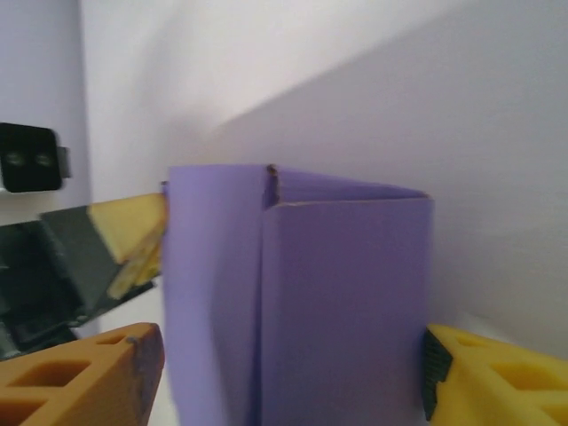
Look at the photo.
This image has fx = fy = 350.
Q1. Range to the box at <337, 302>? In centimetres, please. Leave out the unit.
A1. 7.4

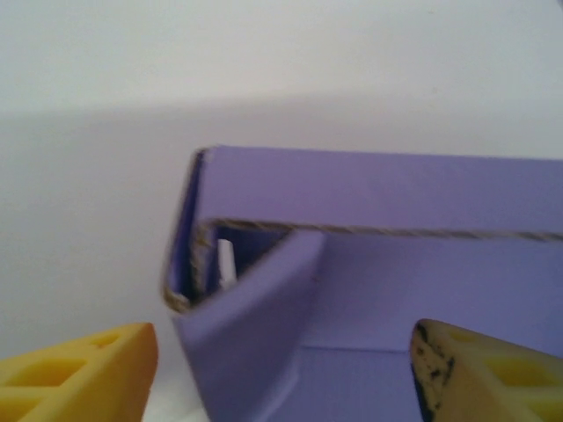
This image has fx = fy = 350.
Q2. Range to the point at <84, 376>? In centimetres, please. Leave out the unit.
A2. 6.2

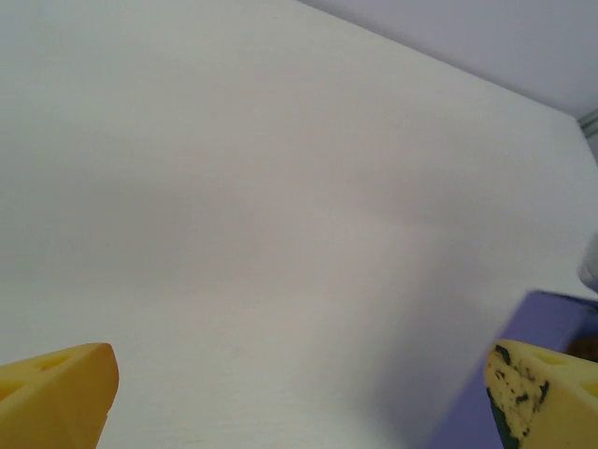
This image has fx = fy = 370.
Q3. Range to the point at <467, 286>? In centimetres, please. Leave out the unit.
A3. 38.2

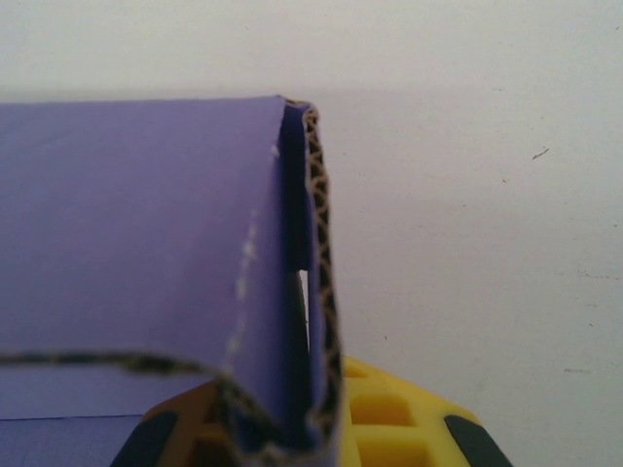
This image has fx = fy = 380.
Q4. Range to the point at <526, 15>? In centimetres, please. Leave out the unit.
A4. 16.0

